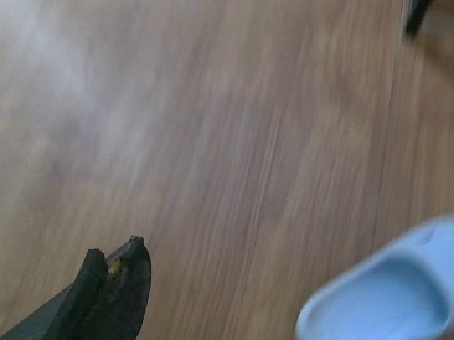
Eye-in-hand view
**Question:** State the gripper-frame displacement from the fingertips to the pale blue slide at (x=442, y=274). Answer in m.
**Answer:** Right 0.136 m / down 0.296 m / forward 0.300 m

